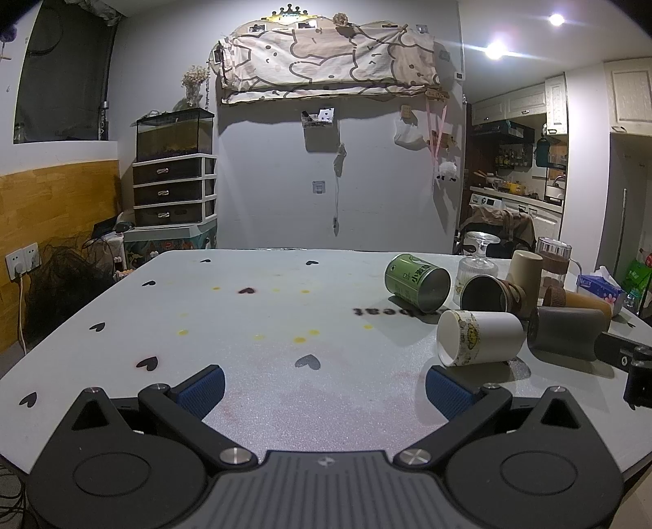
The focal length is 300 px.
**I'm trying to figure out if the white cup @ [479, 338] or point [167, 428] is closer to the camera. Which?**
Going with point [167, 428].

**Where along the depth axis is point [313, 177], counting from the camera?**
About 123.6 cm.

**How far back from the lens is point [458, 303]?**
It's 47.5 cm away.

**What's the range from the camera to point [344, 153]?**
Its depth is about 119.3 cm.

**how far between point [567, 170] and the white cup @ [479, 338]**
roughly 213.5 cm

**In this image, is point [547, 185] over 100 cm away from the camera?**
yes

